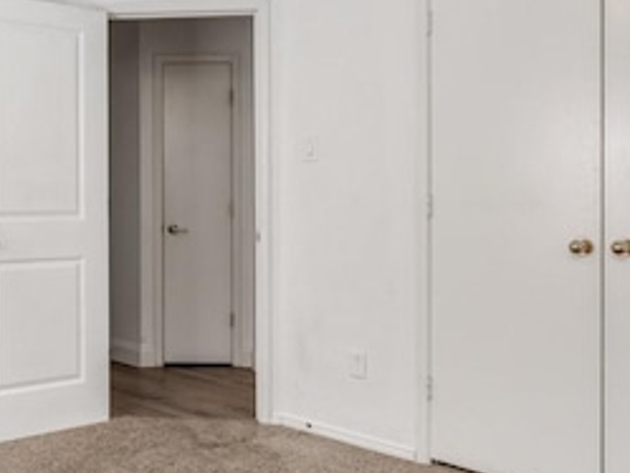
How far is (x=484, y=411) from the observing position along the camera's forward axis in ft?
11.0

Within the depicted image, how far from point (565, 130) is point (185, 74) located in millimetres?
2804

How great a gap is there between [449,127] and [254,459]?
1595 millimetres

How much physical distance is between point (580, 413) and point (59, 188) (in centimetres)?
231

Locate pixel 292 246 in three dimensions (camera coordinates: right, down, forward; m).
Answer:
(-0.13, 0.05, 3.89)

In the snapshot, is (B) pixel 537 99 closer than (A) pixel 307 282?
Yes

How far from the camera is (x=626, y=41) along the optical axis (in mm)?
2990

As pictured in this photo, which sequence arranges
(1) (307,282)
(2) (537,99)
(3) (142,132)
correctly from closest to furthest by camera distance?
(2) (537,99), (1) (307,282), (3) (142,132)

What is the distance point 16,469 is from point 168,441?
2.40 feet

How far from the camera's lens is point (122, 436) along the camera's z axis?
354cm

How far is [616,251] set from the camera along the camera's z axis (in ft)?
9.95

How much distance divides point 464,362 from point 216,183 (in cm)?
240

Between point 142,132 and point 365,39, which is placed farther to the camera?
point 142,132

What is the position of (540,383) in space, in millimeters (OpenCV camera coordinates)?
(787, 538, 3229)

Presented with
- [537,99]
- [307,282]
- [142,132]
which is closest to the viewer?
[537,99]

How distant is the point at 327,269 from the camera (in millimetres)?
3776

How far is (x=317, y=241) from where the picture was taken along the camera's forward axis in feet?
12.5

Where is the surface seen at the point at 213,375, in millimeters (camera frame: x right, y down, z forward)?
(-657, 879, 4965)

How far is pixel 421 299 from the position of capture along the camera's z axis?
11.4 feet

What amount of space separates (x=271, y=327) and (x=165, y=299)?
4.89ft

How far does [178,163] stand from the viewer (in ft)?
17.1

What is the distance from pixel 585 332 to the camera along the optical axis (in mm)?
3117

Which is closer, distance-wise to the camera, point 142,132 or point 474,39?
point 474,39
